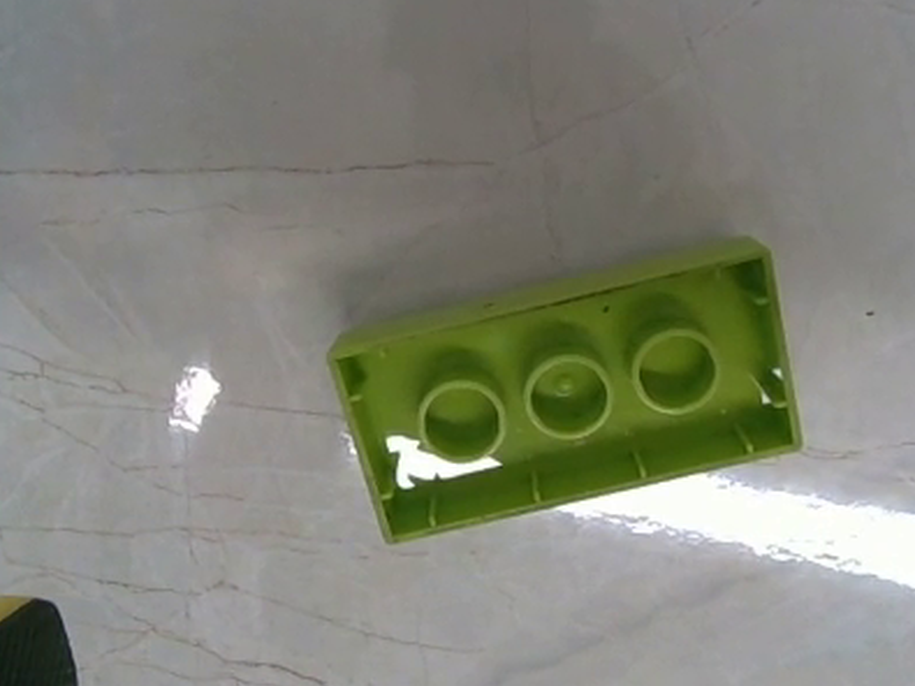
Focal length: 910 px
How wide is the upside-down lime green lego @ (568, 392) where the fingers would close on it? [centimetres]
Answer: 3.2 cm, roughly.
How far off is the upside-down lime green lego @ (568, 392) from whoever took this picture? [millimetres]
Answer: The upside-down lime green lego @ (568, 392) sits about 137 mm away.
